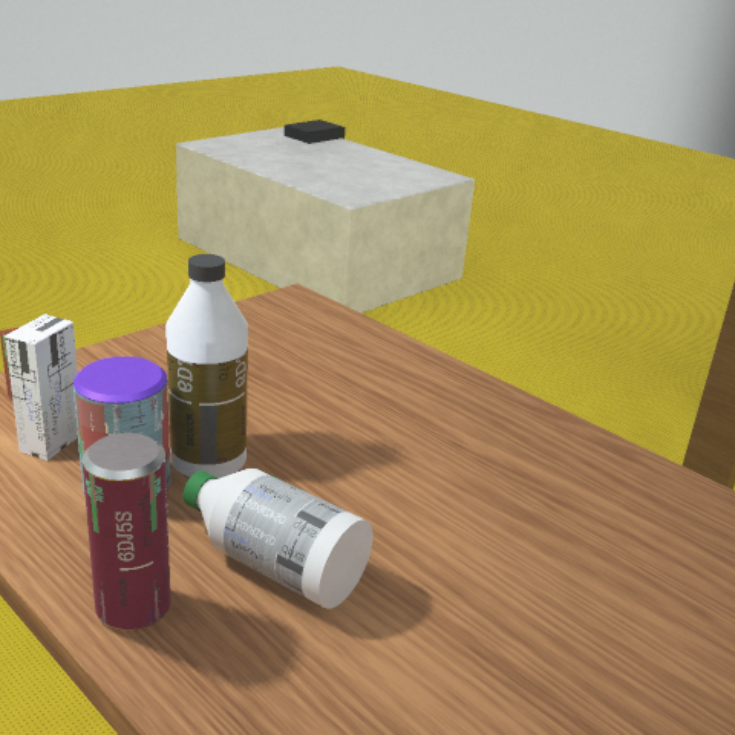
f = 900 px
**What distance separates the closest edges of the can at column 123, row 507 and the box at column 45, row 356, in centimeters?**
18 cm

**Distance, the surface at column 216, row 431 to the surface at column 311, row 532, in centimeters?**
17 cm

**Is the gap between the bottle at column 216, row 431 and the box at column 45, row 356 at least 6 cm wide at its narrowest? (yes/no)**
yes

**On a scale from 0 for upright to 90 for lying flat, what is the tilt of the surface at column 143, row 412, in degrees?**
0 deg

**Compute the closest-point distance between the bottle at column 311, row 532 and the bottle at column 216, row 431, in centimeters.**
5 cm

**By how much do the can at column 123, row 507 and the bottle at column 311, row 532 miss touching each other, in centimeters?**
4 cm

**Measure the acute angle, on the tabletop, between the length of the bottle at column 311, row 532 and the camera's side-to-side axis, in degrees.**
33 deg

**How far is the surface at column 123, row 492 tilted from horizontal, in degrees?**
90 deg

